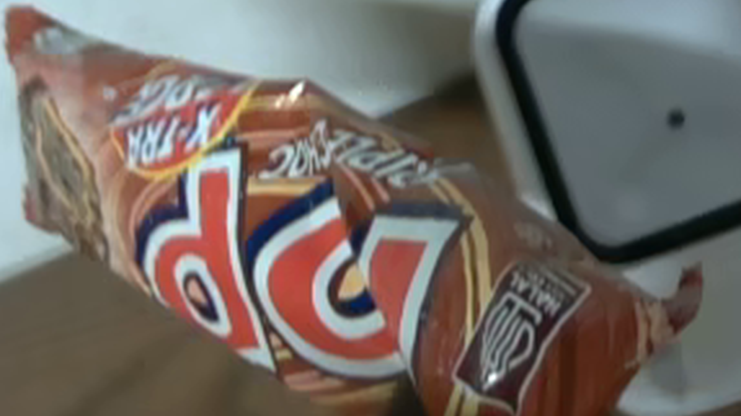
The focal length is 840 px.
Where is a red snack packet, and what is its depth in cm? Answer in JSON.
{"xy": [367, 270], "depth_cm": 8.3}
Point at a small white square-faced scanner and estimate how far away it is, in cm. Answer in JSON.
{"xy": [677, 117], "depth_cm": 21.0}
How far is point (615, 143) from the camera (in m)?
0.214
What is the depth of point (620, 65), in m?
0.218
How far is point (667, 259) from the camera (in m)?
0.202
